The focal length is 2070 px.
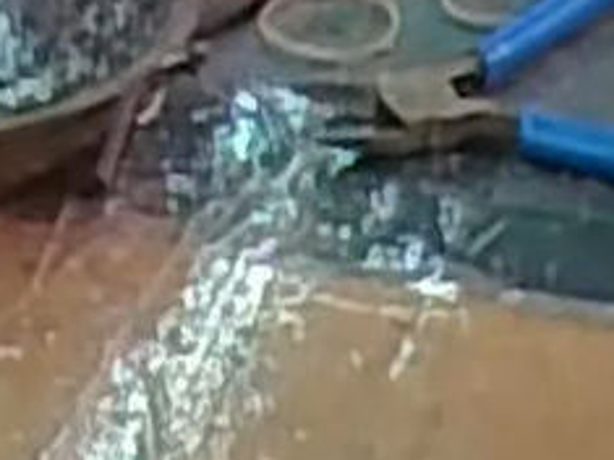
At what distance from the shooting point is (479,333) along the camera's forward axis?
0.422 meters

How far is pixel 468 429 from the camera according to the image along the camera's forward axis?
395 mm

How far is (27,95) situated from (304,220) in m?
0.078

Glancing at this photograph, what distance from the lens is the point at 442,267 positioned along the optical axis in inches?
17.57

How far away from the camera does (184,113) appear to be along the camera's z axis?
19.45 inches

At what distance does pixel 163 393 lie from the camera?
1.292 ft

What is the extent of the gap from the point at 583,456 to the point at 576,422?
0.011 m

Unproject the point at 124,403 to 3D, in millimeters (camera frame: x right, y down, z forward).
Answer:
(-34, 33, 388)

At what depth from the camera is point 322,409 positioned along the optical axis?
39.8 centimetres

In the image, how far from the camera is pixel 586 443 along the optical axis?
1.288 feet

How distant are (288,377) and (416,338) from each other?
3.0 centimetres

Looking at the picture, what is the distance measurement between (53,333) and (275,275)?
50 millimetres

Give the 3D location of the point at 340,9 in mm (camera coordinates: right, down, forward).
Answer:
(9, -57, 541)

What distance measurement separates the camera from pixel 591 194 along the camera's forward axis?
18.52 inches

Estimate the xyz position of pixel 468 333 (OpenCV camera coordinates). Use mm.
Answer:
(33, 21, 421)

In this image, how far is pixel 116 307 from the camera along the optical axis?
41.9 centimetres
